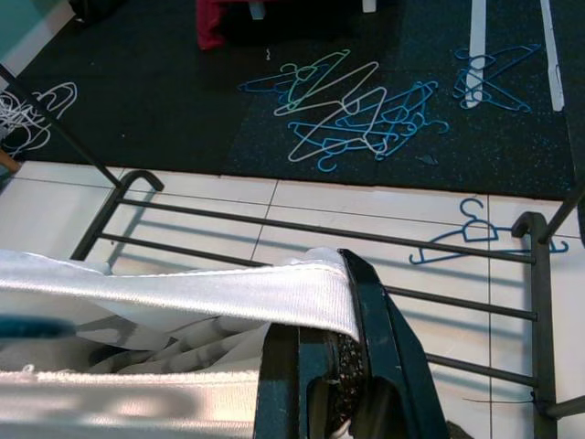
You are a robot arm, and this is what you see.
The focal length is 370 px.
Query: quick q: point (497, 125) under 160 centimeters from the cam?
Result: Yes
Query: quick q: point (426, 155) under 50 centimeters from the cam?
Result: No
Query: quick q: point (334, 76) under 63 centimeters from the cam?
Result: No
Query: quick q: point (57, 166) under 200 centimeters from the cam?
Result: Yes
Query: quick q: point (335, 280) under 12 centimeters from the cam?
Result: Yes
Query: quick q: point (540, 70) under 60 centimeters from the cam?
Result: No
